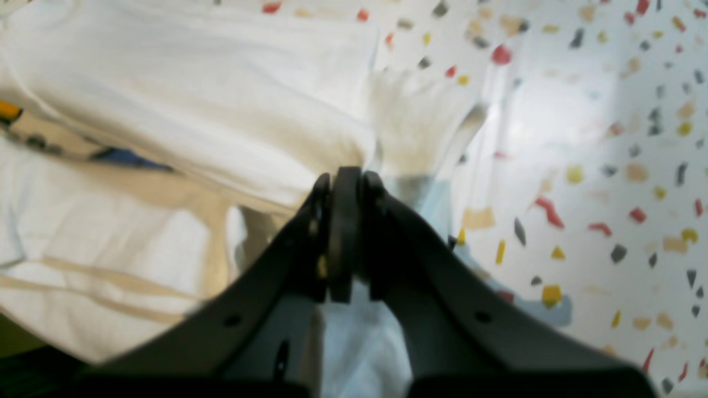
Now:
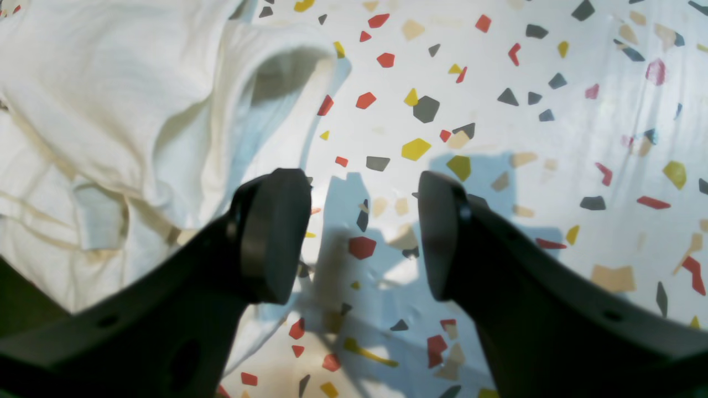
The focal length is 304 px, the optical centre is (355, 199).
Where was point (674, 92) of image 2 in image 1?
[521, 62]
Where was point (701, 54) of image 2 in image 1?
[539, 34]
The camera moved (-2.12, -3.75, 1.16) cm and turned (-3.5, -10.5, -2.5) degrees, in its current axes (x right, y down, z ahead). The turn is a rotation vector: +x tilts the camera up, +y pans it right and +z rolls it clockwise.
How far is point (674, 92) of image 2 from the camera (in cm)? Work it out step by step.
Same point in image 1: (521, 62)
Lens distortion: too large to triangulate
Depth ~ 15.3 cm
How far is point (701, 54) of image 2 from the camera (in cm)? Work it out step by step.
Same point in image 1: (539, 34)
Lens distortion: too large to triangulate
Depth ~ 15.2 cm
